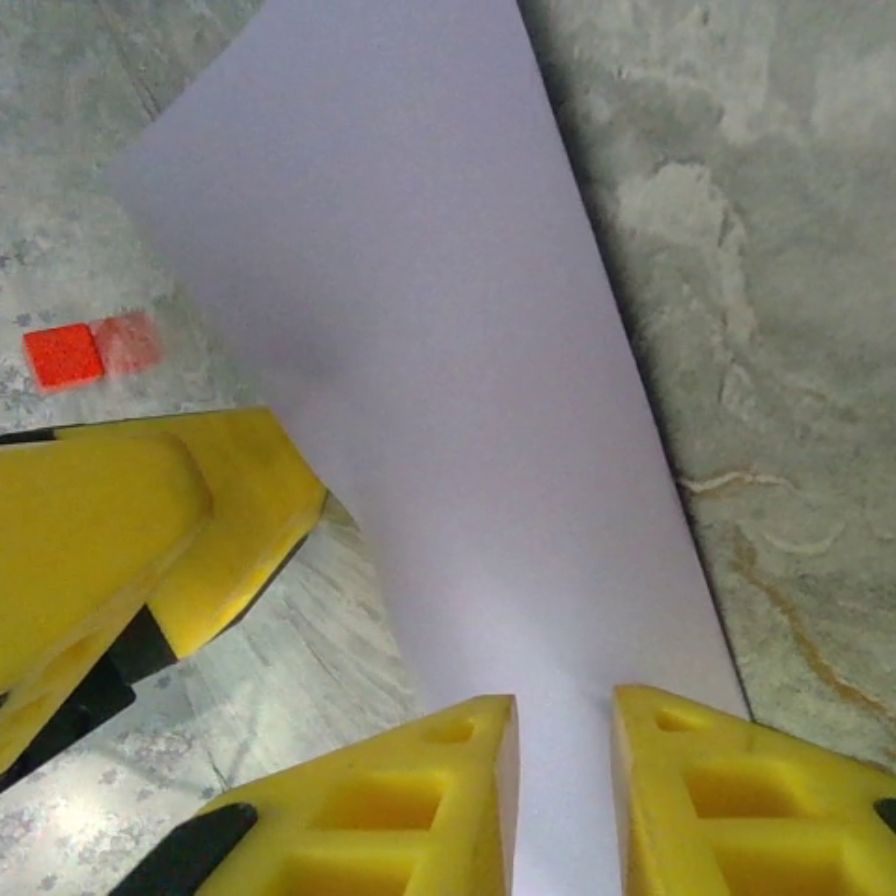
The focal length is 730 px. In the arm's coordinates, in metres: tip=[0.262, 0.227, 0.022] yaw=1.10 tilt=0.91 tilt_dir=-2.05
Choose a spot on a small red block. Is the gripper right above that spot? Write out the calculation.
Small red block: pixel (64, 359)
Where the gripper would land: (602, 703)
Error right in the picture ≈ -0.402 m
Error up in the picture ≈ -0.042 m, after correcting for the viewing angle (in raw pixels, the point is above the landing spot)
Picture right, in the arm's axes = (cos(yaw), sin(yaw)) = (cos(1.10), sin(1.10)) = (0.454, 0.891)
Picture up, in the arm's axes = (-sin(yaw), cos(yaw)) = (-0.891, 0.454)
Move = error right × picture right + error up × picture up = -0.402 × (0.454, 0.891) + (-0.042) × (-0.891, 0.454) = (-0.145, -0.377) m
Goal = tip + move = (0.262, 0.227) + (-0.145, -0.377) = (0.117, -0.150) m
Length of the move = √((-0.145)² + (-0.377)²) = 0.404 m
Lined up (within 0.02 m)? 0.404 ≥ 0.02, so no
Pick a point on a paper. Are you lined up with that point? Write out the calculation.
Paper: pixel (355, 191)
Where the gripper would land: (602, 703)
Error right in the picture ≈ -0.047 m
Error up in the picture ≈ 0.062 m
Picture right, in the arm's axes = (cos(yaw), sin(yaw)) = (cos(1.10), sin(1.10)) = (0.454, 0.891)
Picture up, in the arm's axes = (-sin(yaw), cos(yaw)) = (-0.891, 0.454)
Move = error right × picture right + error up × picture up = -0.047 × (0.454, 0.891) + 0.062 × (-0.891, 0.454) = (-0.077, -0.014) m
Goal = tip + move = (0.262, 0.227) + (-0.077, -0.014) = (0.185, 0.213) m
Length of the move = √((-0.077)² + (-0.014)²) = 0.078 m
Lined up (within 0.02 m)? 0.078 ≥ 0.02, so no
